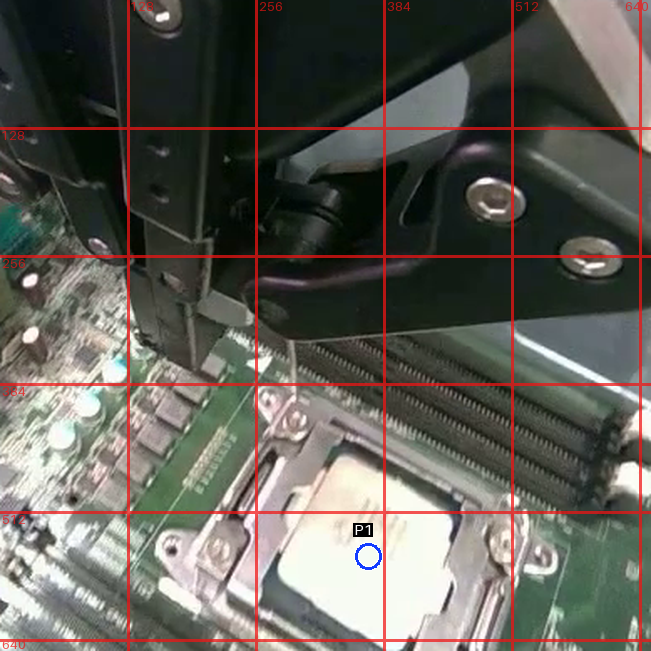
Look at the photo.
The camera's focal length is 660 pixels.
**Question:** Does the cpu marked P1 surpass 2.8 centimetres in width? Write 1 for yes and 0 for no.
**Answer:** 1

